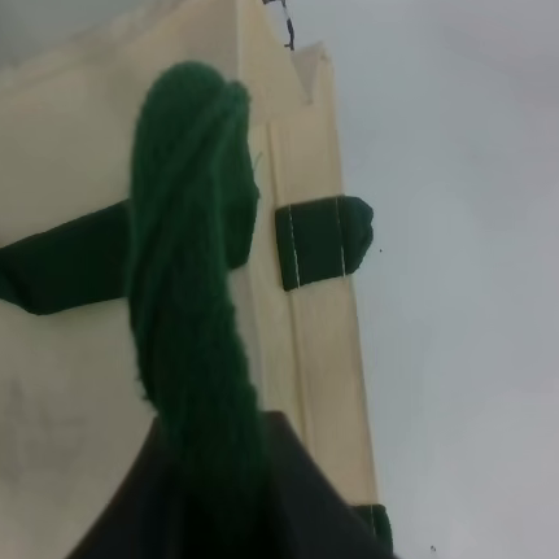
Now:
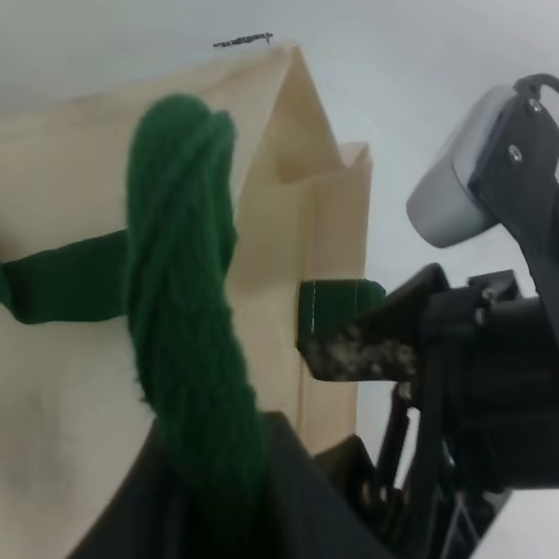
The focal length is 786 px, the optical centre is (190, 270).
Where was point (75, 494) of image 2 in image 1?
[79, 485]
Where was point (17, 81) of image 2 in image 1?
[11, 47]
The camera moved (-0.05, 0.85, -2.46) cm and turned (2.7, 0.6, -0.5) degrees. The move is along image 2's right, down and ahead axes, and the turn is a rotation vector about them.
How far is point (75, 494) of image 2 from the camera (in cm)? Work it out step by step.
Match in image 1: (79, 485)
Lens distortion: small
Without the rotation = (79, 485) rotated by (-2.7, -0.6, 0.5) degrees = (67, 525)
Parallax in y = 525 − 494 = 31 px
Pixels from centre = 525 − 270 = 255 px
Depth = (focal length × move down − pixels from centre × move ahead) ÷ parallax = (786 × 0.85 − 255 × (-2.46)) ÷ 31 = (668.1 − (-627.3)) ÷ 31 = 1295.4 ÷ 31 = 41.8 cm
